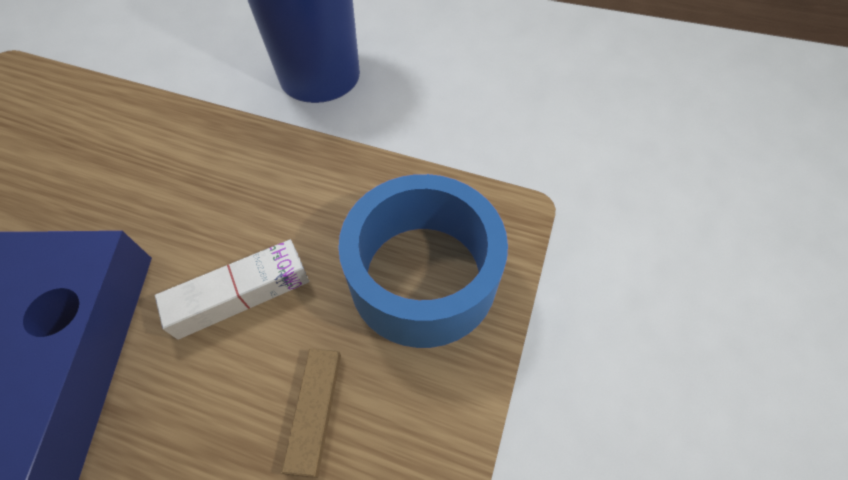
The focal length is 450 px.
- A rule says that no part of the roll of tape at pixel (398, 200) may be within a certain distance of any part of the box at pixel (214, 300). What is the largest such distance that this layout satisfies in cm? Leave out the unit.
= 2.7
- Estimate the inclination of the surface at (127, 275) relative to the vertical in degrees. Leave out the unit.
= 0
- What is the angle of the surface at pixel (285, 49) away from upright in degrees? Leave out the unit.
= 2
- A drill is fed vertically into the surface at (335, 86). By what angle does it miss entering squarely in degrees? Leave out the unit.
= 87
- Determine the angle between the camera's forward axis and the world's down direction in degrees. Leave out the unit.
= 31
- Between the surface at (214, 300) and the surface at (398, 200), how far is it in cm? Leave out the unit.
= 12.8
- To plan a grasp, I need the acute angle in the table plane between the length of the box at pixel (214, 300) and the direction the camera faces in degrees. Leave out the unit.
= 62
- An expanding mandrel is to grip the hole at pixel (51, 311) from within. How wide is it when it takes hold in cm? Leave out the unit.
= 2.9
